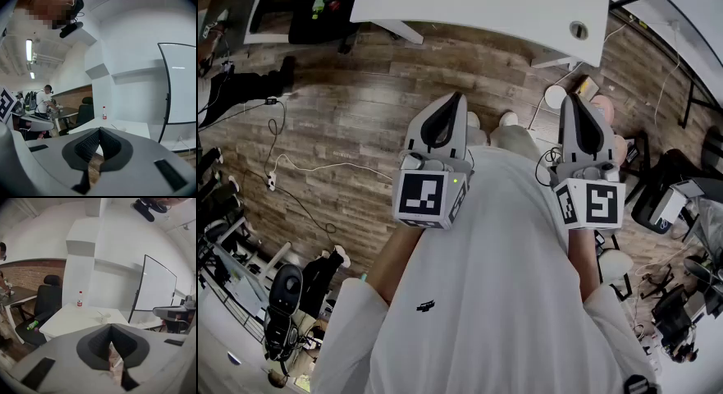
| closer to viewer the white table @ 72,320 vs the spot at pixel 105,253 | the white table @ 72,320 |
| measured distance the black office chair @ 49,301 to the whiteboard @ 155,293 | 181.8 centimeters |
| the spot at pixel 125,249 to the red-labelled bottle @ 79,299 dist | 107.5 centimeters |
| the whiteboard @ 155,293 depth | 78.6 centimeters |
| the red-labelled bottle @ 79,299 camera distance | 77.6 centimeters |
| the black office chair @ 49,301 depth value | 91.0 centimeters |
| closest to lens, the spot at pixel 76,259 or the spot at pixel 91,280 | the spot at pixel 76,259 |
